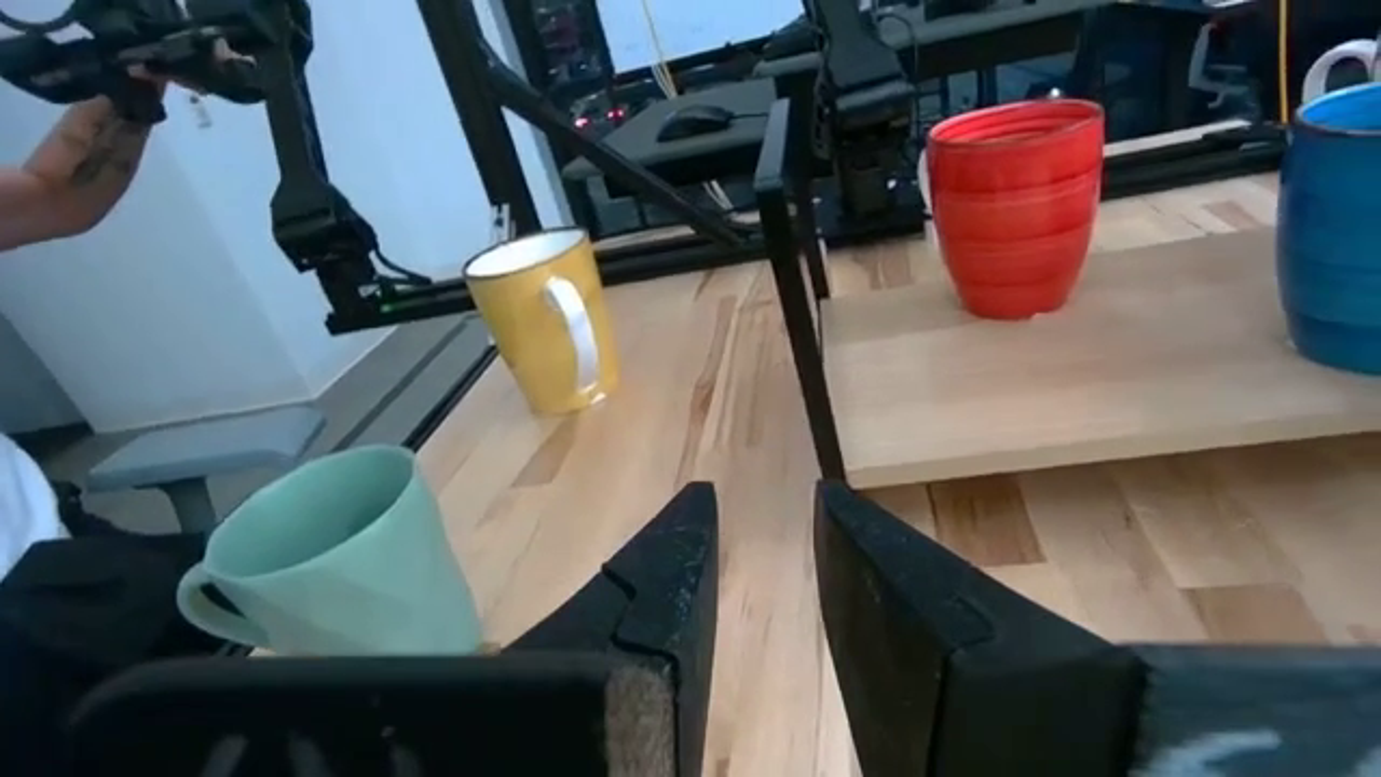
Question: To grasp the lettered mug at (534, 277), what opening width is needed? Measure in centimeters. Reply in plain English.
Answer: In reality, the lettered mug at (534, 277) is 8.1 cm wide.

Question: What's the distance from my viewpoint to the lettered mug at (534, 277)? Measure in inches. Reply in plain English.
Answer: The range from the camera to the lettered mug at (534, 277) is 18.3 in.

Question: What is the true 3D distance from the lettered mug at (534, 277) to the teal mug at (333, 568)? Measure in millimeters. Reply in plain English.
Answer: Straight-line distance, the lettered mug at (534, 277) to the teal mug at (333, 568): 247 mm.

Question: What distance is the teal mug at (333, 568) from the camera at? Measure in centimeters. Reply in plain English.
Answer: The teal mug at (333, 568) is at a depth of 26.4 cm.

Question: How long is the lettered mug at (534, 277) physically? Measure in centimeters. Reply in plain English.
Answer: The longest measurement of the lettered mug at (534, 277) is around 13.6 cm.

